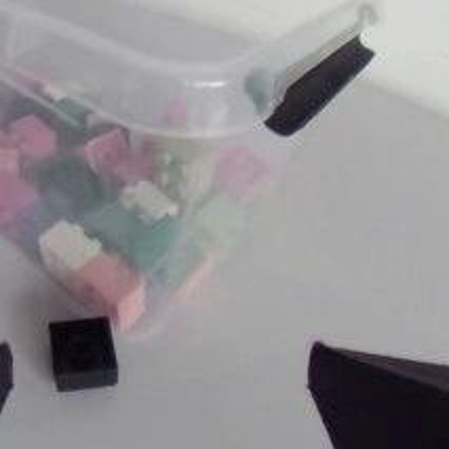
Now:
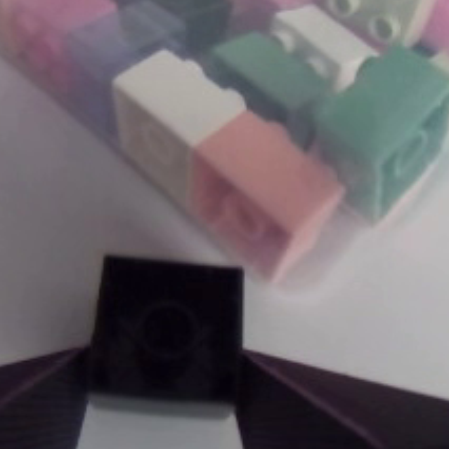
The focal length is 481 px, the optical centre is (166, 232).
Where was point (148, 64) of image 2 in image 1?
[56, 228]
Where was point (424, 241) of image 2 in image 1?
[214, 304]
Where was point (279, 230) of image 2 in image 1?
[115, 305]
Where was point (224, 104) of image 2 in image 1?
[92, 247]
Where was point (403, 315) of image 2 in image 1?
[196, 343]
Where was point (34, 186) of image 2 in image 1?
[3, 290]
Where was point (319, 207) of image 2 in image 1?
[132, 293]
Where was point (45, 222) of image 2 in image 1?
[10, 308]
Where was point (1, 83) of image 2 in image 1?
out of view
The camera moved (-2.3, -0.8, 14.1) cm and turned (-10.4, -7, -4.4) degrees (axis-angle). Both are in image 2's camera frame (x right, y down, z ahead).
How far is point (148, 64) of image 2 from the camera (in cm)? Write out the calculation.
In image 1: (56, 228)
Lens distortion: too large to triangulate
Estimated depth: about 12.8 cm
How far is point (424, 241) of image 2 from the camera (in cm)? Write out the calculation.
In image 1: (214, 304)
Lens distortion: too large to triangulate
Estimated depth: about 14.2 cm
